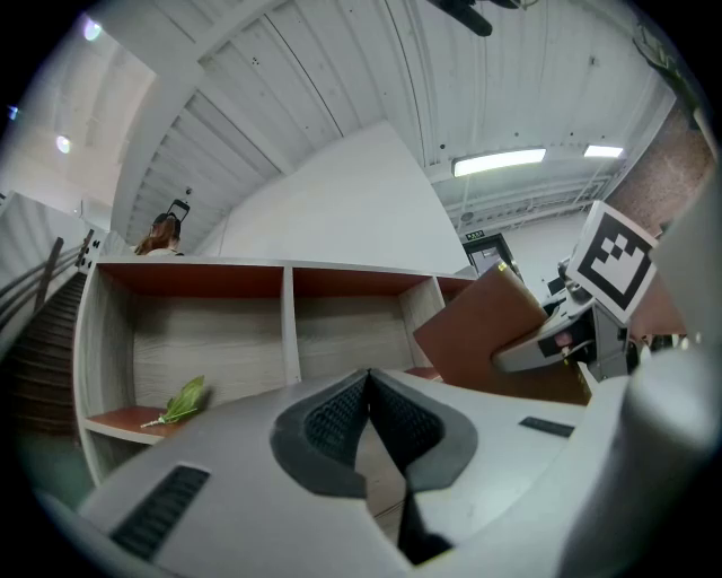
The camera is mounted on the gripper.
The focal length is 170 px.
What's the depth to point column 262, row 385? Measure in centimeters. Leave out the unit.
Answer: 25.0
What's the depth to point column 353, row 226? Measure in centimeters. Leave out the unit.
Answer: 87.8
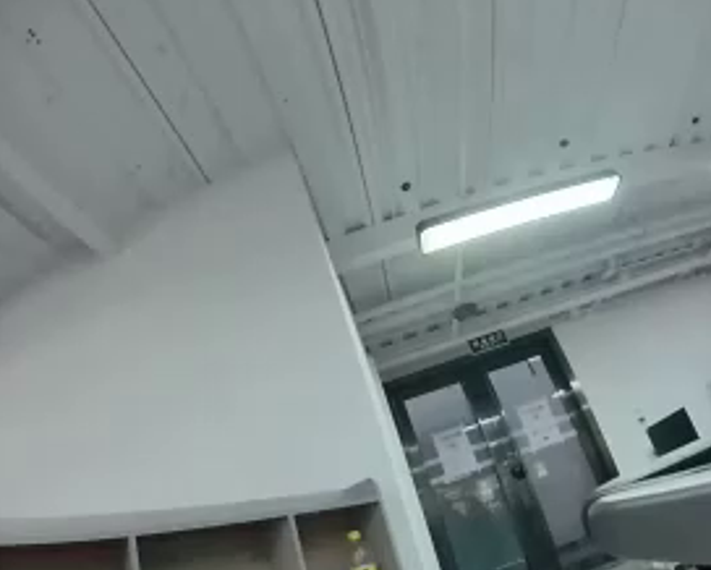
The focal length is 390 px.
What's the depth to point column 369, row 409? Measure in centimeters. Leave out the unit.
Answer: 108.9
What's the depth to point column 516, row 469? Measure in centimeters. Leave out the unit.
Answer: 334.3
